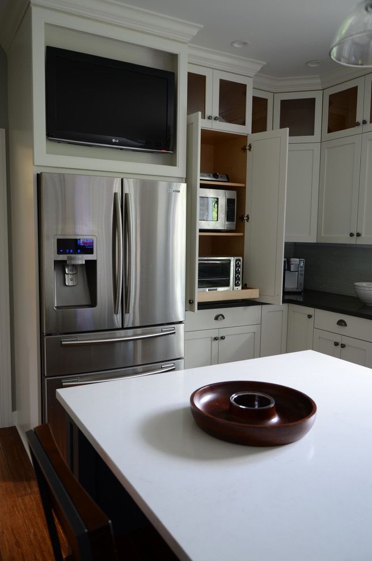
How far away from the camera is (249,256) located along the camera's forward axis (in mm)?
3428

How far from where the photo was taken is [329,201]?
3.57 metres

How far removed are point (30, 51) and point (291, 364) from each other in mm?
2037

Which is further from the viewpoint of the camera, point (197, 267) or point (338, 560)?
point (197, 267)

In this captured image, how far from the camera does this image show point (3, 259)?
10.1 feet

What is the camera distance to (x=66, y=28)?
241cm

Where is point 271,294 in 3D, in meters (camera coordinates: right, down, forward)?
(0.62, 0.10, 3.25)

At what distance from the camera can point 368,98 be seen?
321 cm

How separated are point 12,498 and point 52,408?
0.51 m

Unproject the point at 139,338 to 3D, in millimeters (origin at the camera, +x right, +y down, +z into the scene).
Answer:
(-275, 338, 2627)

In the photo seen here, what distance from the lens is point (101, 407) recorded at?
1.32 metres

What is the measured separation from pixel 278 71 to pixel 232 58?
470 mm

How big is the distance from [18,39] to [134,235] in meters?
1.35

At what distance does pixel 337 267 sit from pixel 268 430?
3.09 metres

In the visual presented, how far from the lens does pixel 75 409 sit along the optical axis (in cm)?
129

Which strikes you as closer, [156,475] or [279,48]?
[156,475]

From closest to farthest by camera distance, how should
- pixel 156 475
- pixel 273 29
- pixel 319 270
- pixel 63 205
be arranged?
1. pixel 156 475
2. pixel 63 205
3. pixel 273 29
4. pixel 319 270

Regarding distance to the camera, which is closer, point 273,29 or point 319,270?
point 273,29

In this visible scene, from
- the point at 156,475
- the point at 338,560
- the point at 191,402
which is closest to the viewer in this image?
the point at 338,560

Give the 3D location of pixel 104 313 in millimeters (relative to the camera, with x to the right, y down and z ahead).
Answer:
(-459, 184, 2523)

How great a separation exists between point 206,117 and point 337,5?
3.45ft

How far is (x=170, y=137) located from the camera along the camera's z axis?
279 cm

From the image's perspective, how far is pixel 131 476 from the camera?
94cm
